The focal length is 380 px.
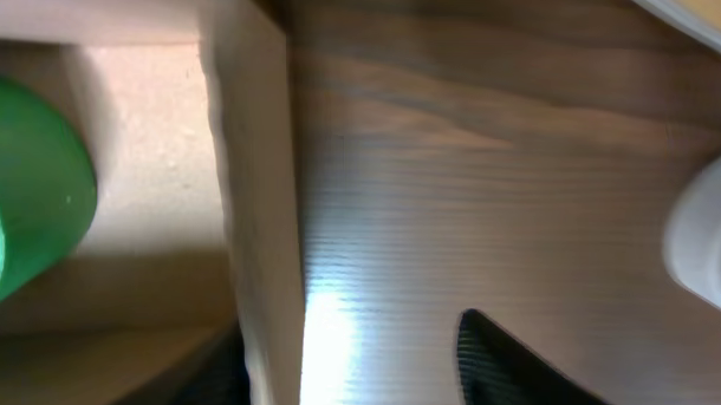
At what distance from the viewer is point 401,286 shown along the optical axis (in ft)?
0.638

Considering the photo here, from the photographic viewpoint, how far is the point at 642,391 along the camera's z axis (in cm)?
23.5

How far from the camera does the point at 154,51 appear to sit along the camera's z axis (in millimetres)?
148

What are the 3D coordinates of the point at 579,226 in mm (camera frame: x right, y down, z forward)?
(111, 12, 193)

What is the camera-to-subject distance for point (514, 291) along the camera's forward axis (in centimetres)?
20.2

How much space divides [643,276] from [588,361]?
5.9 cm

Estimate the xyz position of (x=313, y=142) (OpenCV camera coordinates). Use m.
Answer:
(-0.020, -0.026, 0.167)

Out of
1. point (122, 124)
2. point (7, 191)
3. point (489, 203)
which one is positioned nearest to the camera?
point (7, 191)

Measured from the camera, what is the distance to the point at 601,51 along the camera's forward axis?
0.545 ft

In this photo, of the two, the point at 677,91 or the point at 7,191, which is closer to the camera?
the point at 7,191

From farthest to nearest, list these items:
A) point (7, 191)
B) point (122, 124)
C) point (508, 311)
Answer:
point (508, 311), point (122, 124), point (7, 191)

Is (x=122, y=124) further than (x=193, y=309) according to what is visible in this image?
No

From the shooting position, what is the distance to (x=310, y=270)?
18.7cm

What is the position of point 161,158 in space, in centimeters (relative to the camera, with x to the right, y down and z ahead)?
(-8.5, -1.9, 16.2)

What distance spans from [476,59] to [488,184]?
0.187 feet

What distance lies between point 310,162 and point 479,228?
0.088m

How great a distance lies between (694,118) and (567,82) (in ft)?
0.224

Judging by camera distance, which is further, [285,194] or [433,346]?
[433,346]

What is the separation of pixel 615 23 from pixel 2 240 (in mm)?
243

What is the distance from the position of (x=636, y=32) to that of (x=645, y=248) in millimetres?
109

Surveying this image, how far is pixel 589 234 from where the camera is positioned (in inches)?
7.69

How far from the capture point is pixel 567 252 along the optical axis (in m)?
0.198

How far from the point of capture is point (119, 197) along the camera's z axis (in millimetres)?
166
